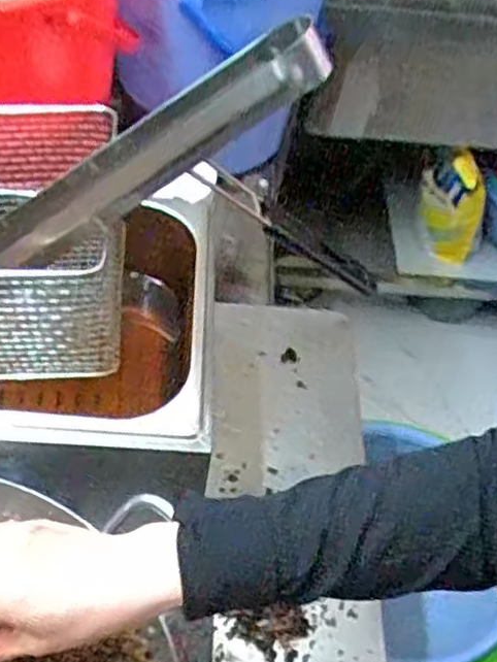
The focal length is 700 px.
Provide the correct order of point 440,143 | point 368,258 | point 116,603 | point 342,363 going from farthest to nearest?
point 368,258 > point 440,143 > point 342,363 > point 116,603

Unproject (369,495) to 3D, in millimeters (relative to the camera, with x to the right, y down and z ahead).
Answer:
(64, 88, 372)

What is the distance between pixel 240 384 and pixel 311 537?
1.341 feet

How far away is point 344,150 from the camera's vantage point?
1.53 metres

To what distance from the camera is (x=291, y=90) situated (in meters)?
0.45

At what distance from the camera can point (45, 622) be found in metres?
0.32

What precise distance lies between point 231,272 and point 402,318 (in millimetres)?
944

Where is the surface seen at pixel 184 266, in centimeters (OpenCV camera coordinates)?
(-6.2, -5.9, 68.0)

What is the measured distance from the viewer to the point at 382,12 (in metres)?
1.16

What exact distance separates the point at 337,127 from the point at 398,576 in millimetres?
1234

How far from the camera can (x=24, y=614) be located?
12.42 inches

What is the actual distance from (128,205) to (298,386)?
35.2cm

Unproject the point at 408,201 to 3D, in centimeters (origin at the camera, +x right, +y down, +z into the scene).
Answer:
(33.9, -26.8, 161.1)

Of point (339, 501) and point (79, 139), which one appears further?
point (79, 139)

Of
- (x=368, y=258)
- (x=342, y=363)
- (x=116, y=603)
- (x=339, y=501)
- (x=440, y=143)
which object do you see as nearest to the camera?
(x=116, y=603)

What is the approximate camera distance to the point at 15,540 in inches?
13.62

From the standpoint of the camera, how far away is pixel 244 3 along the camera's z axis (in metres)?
0.85

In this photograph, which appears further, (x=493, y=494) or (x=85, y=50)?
(x=85, y=50)

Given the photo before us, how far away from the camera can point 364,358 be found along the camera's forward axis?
71.20 inches

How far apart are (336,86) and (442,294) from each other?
60.2 centimetres

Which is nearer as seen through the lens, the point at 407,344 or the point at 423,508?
the point at 423,508

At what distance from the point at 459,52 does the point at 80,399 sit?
937 mm

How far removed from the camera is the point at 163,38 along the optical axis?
89.8 cm
